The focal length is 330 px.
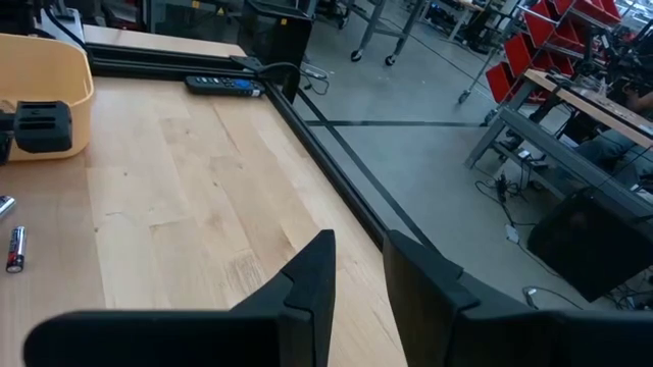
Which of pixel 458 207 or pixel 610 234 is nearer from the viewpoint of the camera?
pixel 610 234

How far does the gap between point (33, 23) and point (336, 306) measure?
1.802 feet

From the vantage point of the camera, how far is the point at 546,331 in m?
0.037

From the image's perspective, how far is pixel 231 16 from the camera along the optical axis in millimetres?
2272

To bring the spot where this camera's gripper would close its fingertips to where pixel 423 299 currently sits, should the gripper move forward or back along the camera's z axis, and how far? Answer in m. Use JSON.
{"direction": "back", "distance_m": 0.039}

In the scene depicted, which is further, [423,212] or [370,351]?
[423,212]

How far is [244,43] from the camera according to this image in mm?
2382

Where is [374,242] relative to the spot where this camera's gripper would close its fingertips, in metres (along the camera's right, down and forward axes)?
(0.052, 0.056, 0.328)

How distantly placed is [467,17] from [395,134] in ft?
15.612

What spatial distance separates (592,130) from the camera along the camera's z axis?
2917 millimetres

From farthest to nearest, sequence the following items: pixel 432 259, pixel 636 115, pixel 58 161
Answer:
pixel 636 115 > pixel 58 161 > pixel 432 259

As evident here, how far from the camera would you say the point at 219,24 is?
2.240 metres

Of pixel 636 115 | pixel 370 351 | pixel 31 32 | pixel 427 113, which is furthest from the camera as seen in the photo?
pixel 427 113

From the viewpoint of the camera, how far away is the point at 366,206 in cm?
46.1

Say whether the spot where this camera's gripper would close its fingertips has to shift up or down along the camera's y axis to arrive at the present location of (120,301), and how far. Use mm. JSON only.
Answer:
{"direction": "down", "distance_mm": 81}

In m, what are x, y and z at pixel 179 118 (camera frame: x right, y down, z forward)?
(-0.223, -0.100, 0.491)

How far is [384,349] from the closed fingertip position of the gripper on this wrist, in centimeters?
27.0

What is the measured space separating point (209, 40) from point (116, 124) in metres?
2.088

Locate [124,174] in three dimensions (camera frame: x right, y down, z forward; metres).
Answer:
(-0.236, -0.013, 0.380)

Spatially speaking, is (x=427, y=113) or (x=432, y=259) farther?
(x=427, y=113)

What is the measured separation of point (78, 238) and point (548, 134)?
2.730 meters

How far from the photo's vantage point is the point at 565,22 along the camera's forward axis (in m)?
3.185

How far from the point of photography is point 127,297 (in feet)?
0.931

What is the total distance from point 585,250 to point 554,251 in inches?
6.56

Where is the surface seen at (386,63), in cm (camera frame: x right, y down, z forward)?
(71.6, -150.1, 403.1)

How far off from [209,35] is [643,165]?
135.46 inches

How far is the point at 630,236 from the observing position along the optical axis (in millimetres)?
1713
